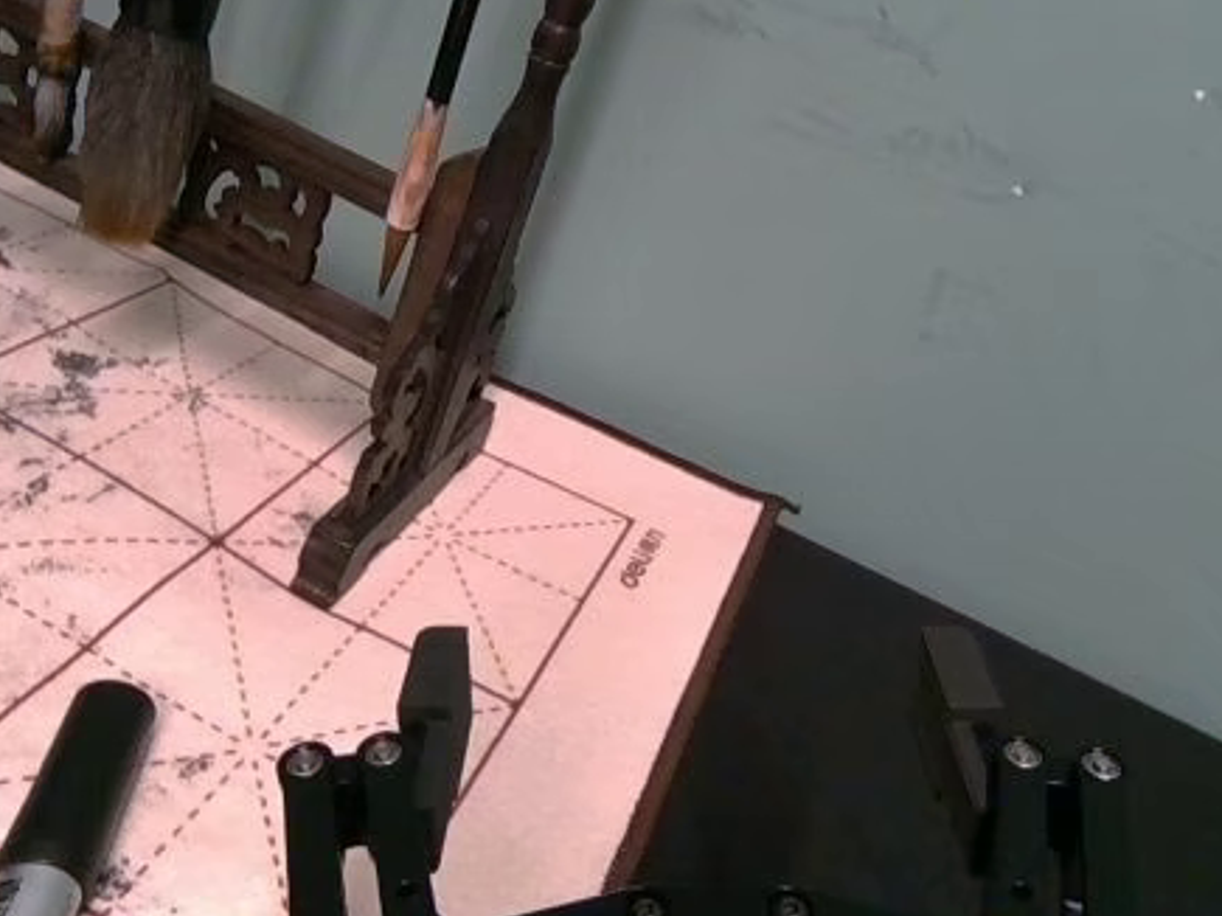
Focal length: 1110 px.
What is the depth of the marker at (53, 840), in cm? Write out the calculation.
Real size ≈ 1.9 cm
Opposite edges: (14, 824), (102, 862)
Size in pixels = √((102 − 14)² + (862 − 824)²) = 96 px
Depth = focal length × real size ÷ size in pixels = 1110 × 1.9 ÷ 96 = 22.0 cm
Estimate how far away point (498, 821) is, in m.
0.272
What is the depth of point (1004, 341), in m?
0.398
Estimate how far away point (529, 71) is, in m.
0.294
